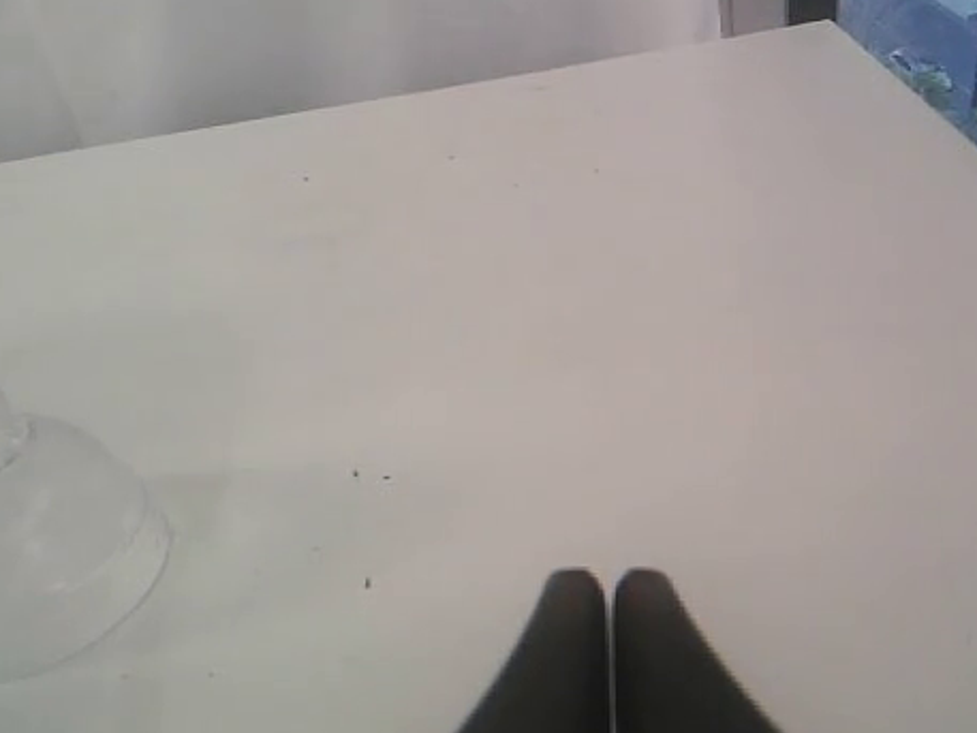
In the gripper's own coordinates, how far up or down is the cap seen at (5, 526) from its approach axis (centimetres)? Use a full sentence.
In gripper coordinates, the vertical correction needed to align with the cap seen at (5, 526) is 8.3 centimeters down.
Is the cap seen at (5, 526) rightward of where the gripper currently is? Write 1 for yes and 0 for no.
0
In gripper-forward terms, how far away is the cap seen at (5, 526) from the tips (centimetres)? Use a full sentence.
The remaining forward travel before the fingers are even with the cap seen at (5, 526) is 20.5 centimeters.
